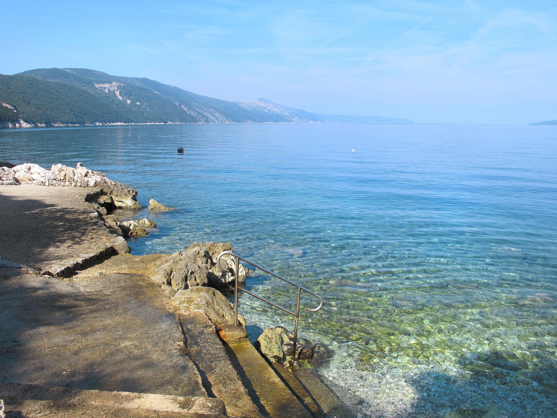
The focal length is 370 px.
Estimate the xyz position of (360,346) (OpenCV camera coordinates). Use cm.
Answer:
(145, 244, 651)

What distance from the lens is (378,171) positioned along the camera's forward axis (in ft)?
101

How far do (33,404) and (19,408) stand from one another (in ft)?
0.32

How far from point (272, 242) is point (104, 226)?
17.2 feet

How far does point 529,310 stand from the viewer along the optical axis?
7.97m

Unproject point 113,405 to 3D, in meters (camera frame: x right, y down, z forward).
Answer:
(-1.50, 1.78, 3.32)

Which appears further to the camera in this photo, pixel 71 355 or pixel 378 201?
pixel 378 201

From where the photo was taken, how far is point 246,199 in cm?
1906

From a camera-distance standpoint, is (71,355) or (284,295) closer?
(71,355)

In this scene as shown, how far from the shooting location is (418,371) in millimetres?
5887

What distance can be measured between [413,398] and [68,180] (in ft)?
63.4

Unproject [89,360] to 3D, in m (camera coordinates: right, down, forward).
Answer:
(-2.25, 1.80, 4.34)

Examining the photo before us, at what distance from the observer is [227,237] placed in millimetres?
12648

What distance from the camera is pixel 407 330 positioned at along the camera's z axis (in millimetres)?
7109

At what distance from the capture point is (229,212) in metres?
16.2

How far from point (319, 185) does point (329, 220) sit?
8.84 metres

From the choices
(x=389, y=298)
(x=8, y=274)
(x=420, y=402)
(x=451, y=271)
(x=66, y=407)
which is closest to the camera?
(x=66, y=407)

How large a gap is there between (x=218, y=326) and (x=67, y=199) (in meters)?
11.5

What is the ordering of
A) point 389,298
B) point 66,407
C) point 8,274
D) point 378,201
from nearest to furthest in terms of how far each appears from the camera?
point 66,407, point 8,274, point 389,298, point 378,201

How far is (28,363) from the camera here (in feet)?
13.6

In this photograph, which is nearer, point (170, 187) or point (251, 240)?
point (251, 240)

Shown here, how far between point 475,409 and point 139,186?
2141 centimetres

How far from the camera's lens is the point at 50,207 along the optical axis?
1278cm
